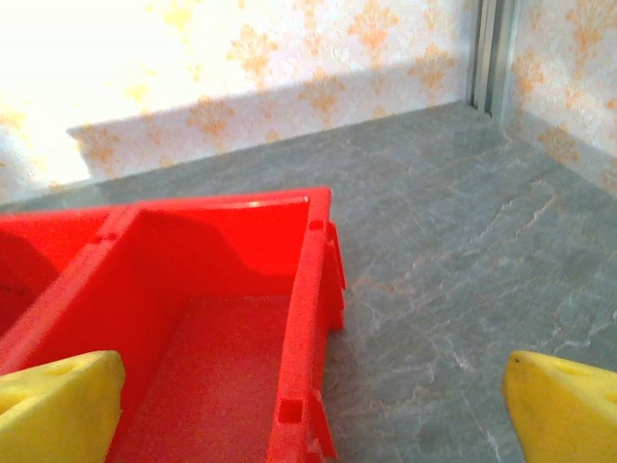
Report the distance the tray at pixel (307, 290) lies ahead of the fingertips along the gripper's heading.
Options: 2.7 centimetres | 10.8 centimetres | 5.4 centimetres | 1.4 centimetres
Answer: 5.4 centimetres
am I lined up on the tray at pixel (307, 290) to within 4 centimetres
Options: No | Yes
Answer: Yes
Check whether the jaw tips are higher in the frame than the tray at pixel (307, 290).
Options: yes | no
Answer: no
